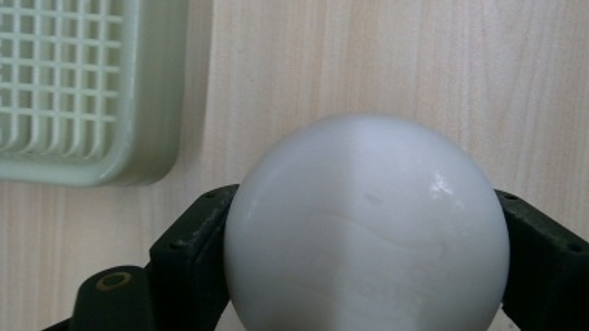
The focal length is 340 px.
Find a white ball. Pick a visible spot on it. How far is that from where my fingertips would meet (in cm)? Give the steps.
Where the fingertips would meet: pixel (354, 208), depth ≈ 11.4 cm
White ball: pixel (365, 254), depth ≈ 6.7 cm
Forward = object depth - fingertip depth = 6.7 - 11.4 = -4.7 cm
Right of the fingertips ≈ -0.2 cm
Down from the fingertips ≈ 0.6 cm
Total distance = √(forward² + right² + down²) = √((-4.7)² + (-0.2)² + 0.6²) = 4.7 cm
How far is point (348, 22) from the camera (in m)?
0.146
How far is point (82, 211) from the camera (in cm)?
15.3
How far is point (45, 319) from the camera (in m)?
0.157
